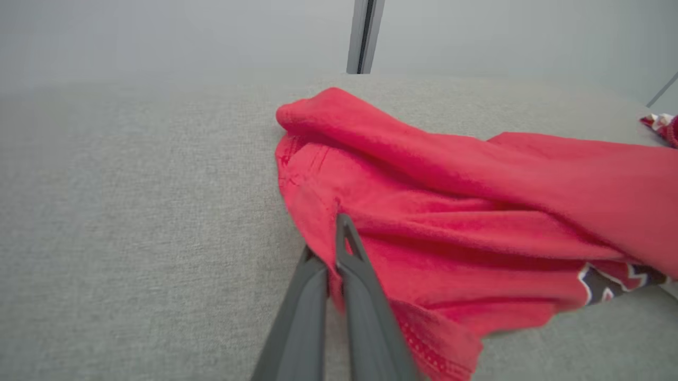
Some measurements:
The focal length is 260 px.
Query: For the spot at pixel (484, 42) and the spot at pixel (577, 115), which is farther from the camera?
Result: The spot at pixel (484, 42).
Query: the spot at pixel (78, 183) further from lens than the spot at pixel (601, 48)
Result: No.
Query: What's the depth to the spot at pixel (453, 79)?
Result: Approximately 38.5 cm.
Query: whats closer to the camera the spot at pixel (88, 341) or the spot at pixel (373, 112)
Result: The spot at pixel (88, 341).
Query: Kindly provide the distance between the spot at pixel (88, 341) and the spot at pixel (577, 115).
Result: Approximately 52.4 cm.
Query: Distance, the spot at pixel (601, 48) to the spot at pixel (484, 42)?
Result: Approximately 38.7 cm.
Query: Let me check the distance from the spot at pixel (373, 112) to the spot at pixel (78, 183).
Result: Approximately 22.4 cm.
